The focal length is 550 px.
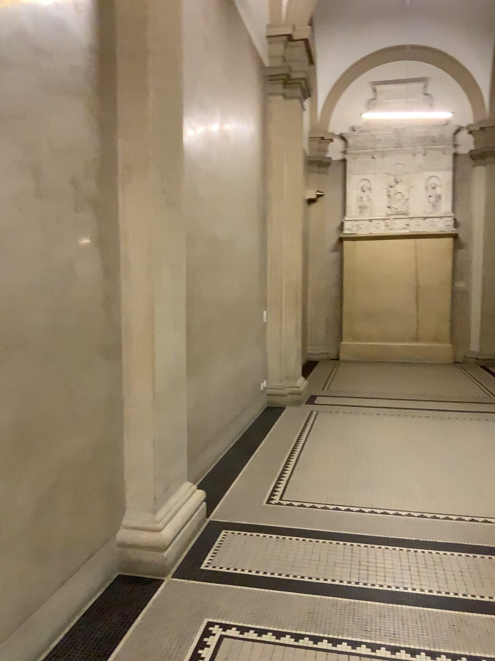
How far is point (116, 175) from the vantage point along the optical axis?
2805 millimetres

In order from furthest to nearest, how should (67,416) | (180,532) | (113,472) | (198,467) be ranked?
(198,467) > (180,532) > (113,472) > (67,416)

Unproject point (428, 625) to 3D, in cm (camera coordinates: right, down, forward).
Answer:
(80, 131, 244)

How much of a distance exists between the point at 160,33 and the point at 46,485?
2444mm

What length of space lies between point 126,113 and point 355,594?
8.71ft

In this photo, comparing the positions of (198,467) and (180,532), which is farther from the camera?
(198,467)

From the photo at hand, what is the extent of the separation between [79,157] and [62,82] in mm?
314

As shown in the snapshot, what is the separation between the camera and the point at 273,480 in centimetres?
424

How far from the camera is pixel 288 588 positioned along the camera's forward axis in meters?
2.73

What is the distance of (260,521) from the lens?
139 inches

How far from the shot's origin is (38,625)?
7.38 ft

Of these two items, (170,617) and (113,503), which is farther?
(113,503)

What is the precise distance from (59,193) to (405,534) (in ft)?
8.87

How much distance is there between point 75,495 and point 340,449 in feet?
9.67

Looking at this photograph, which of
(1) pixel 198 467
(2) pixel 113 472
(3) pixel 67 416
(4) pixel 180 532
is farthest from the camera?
(1) pixel 198 467

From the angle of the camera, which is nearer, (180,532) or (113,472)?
(113,472)

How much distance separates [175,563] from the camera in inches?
117

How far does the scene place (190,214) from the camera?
407 centimetres

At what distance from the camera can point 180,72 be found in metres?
3.31

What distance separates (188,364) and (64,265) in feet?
6.13

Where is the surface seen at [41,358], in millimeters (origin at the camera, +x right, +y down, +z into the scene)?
(-842, 123, 2238)

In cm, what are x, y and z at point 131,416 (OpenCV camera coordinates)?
(-62, 46, 294)

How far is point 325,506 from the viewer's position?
376cm
